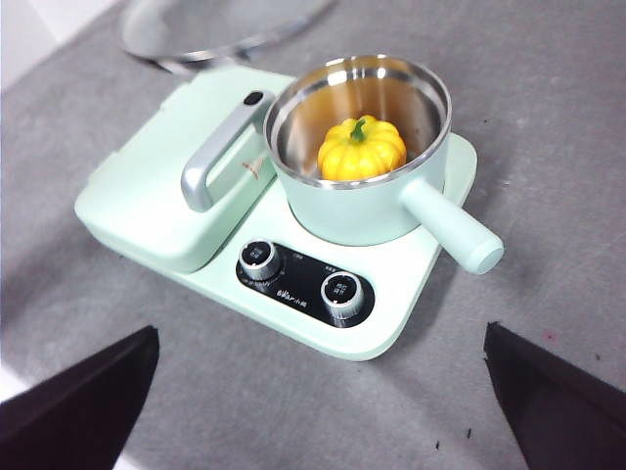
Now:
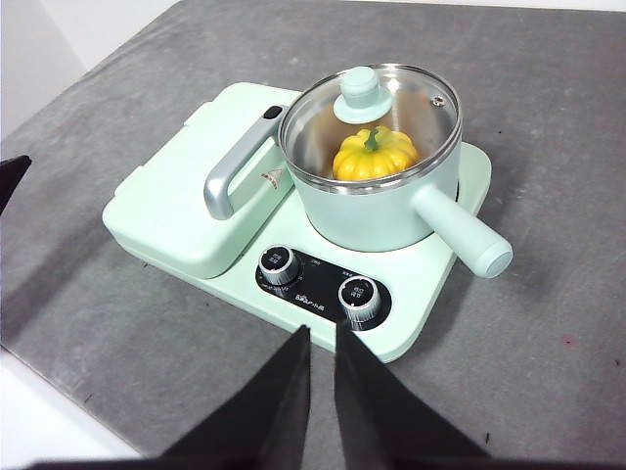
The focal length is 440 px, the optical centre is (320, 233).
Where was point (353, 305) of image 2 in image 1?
[336, 302]
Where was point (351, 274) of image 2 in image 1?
[334, 270]
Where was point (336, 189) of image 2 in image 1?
[321, 183]
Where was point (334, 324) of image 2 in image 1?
[316, 321]
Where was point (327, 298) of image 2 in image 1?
[309, 294]
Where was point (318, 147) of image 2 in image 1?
[301, 136]
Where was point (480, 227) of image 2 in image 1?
[471, 223]
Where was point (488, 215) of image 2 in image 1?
[473, 207]
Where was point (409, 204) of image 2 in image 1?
[397, 198]
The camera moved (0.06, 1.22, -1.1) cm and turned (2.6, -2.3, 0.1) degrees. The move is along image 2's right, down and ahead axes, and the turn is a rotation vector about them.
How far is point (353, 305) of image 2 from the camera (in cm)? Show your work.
In image 1: (336, 302)
Lens distortion: small
Without the rotation = (336, 302) rotated by (-2.6, 2.3, -0.1) degrees = (354, 323)
Shift in y = 323 - 305 = 18 px
Pixels from centre = 323 - 233 = 90 px
Depth = (focal length * move down - pixels from centre * move ahead) / shift = (440 * 1.22 - 90 * (-1.1)) / 18 = (536.8 - (-99)) / 18 = 635.8 / 18 = 35.3 cm
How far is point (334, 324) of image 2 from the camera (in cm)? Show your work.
In image 1: (316, 321)
Lens distortion: small
Without the rotation = (316, 321) rotated by (-2.6, 2.3, -0.1) degrees = (334, 342)
Shift in y = 342 - 324 = 18 px
Pixels from centre = 342 - 233 = 109 px
Depth = (focal length * move down - pixels from centre * move ahead) / shift = (440 * 1.22 - 109 * (-1.1)) / 18 = (536.8 - (-119.9)) / 18 = 656.7 / 18 = 36.5 cm
